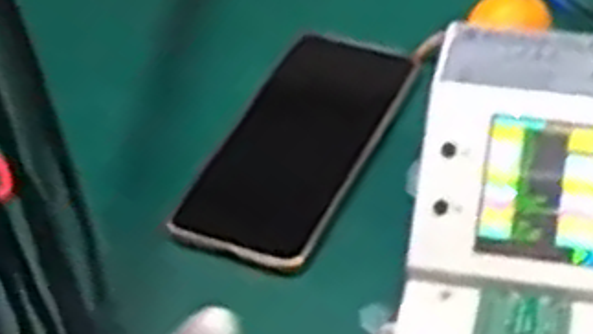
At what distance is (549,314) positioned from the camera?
0.499m

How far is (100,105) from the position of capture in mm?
701

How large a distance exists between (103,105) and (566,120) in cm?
29.3

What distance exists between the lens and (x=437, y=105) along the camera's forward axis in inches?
21.03

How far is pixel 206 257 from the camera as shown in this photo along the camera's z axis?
1.924 ft

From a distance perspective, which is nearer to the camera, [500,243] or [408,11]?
[500,243]

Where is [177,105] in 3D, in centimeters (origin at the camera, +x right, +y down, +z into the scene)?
(-7.1, -3.7, 72.1)

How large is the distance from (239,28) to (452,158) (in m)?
0.244

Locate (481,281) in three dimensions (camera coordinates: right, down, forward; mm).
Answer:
(82, 51, 517)

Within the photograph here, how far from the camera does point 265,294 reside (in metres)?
0.567

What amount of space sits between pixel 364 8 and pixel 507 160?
249mm

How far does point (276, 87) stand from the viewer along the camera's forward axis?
26.22 inches

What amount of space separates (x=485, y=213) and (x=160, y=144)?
258 millimetres

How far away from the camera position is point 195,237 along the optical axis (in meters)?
0.590

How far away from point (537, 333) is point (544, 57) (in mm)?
134

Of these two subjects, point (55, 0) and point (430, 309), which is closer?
point (430, 309)

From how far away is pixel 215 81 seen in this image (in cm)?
72.9

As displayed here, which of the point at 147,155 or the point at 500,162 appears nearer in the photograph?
the point at 500,162

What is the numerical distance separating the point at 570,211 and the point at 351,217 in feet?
0.384

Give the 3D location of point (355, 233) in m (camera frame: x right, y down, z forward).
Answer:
(0.029, 0.033, 0.581)

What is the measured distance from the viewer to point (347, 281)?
0.572m
